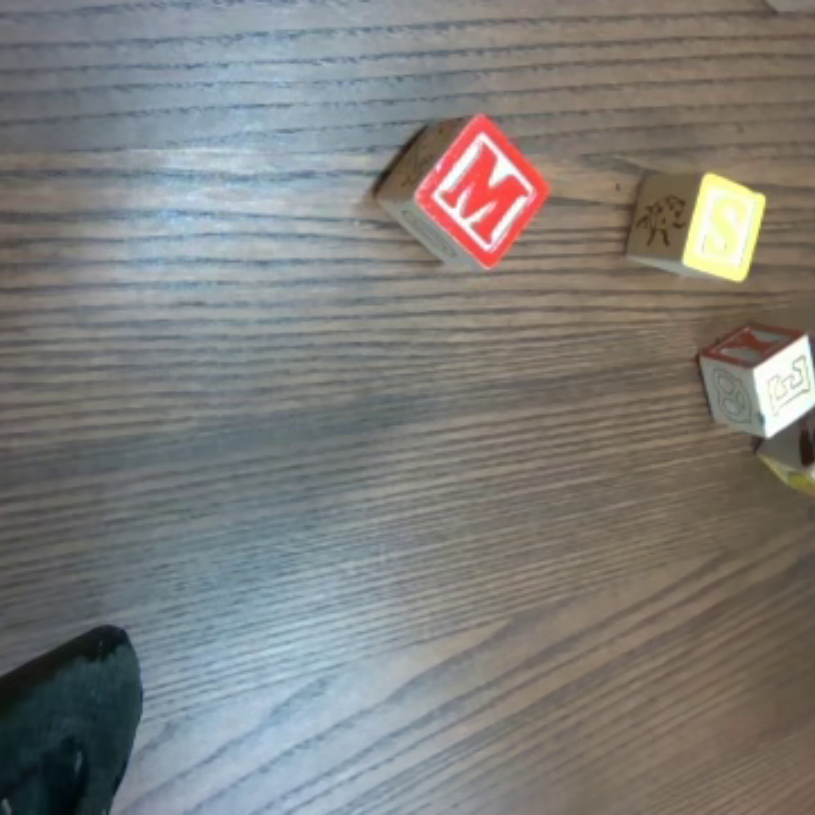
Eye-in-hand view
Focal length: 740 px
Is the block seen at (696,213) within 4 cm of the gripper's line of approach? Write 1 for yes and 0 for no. 0
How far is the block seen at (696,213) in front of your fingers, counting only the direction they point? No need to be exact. 17 cm.
